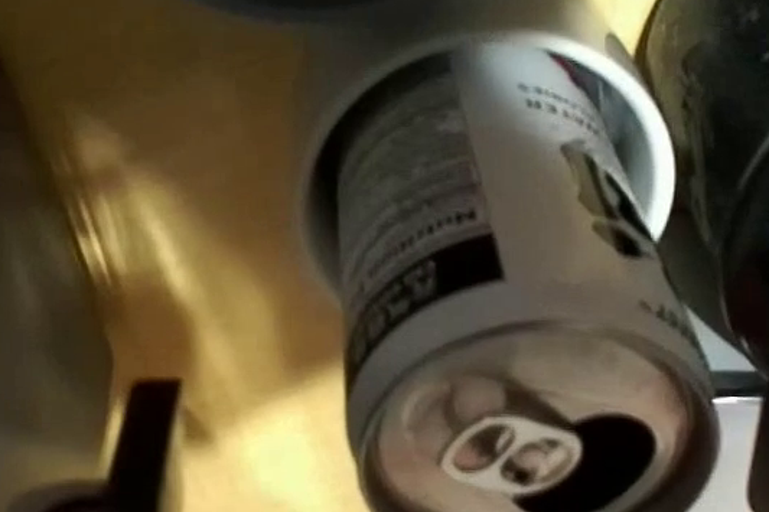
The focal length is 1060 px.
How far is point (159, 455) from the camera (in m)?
0.132
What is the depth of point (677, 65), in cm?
26.8
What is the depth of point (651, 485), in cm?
18.6
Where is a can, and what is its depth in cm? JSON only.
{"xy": [530, 387], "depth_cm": 17.4}
